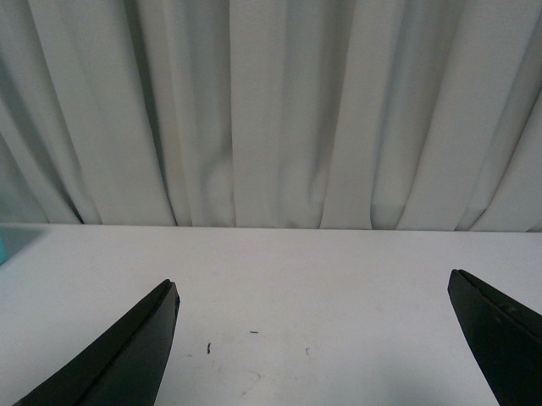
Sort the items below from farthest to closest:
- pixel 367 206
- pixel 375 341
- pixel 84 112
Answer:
pixel 367 206
pixel 84 112
pixel 375 341

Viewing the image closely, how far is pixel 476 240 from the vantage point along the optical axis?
561mm

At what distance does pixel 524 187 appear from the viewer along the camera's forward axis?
0.51m

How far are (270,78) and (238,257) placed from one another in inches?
10.62

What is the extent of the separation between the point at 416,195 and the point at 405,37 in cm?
23.2

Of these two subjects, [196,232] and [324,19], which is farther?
[196,232]

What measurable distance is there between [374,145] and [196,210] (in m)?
0.31

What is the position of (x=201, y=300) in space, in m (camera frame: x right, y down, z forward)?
(-0.093, 0.126, 0.453)

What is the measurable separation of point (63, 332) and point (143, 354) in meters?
0.42

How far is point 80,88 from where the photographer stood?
1.487 ft

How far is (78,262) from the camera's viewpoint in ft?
1.72

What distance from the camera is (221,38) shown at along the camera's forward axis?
42.1cm

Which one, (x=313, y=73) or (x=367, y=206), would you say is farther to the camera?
(x=367, y=206)

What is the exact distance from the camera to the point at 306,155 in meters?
0.50

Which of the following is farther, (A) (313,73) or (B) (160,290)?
(A) (313,73)

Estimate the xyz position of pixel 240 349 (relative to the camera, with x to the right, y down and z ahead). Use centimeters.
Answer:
(-3.5, 16.4, 38.6)

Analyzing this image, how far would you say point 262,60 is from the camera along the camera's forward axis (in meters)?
0.41

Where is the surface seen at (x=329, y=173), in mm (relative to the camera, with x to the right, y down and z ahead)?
(89, -51, 521)

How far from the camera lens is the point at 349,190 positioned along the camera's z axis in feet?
1.72

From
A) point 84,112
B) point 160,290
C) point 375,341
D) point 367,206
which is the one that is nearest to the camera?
point 160,290

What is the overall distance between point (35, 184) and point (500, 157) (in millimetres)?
735

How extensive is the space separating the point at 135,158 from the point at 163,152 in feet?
0.14

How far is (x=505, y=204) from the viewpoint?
534 mm
